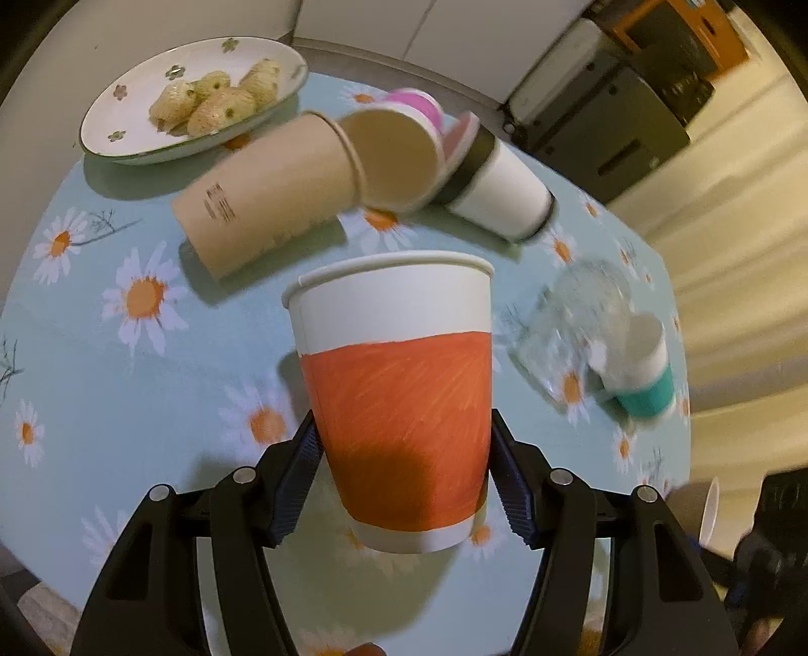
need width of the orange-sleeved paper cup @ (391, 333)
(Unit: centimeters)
It's about 5.6 centimeters across.
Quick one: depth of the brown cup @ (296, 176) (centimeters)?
12.3 centimeters.
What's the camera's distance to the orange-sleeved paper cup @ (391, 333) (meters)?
The camera is 0.079 meters from the orange-sleeved paper cup @ (391, 333).
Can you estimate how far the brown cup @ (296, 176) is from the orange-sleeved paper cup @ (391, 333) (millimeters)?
They're about 97 millimeters apart.
